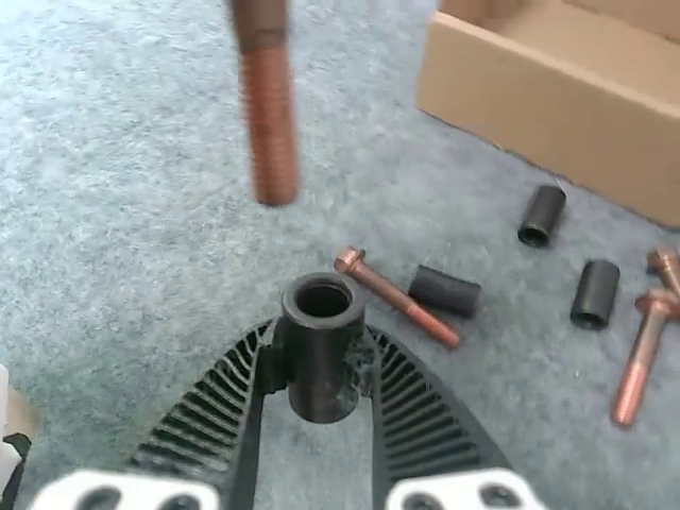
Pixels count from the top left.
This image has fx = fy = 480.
camera to the surface at (37, 419) longer than camera to the surface at (215, 47)? Answer in JSON.
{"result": false}
Which is nearer in depth, the surface at (302, 149) or the surface at (372, 277)? Answer in JSON.
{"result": "surface at (372, 277)"}
Check: the surface at (138, 77) nearer than 70 cm to camera? Answer in JSON.
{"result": true}
